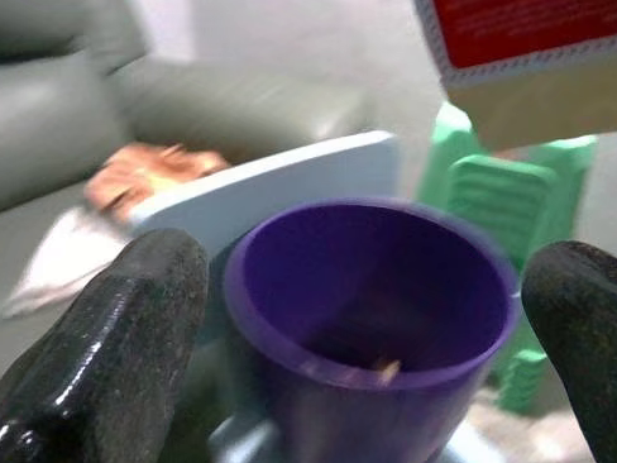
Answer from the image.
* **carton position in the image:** [541, 4]
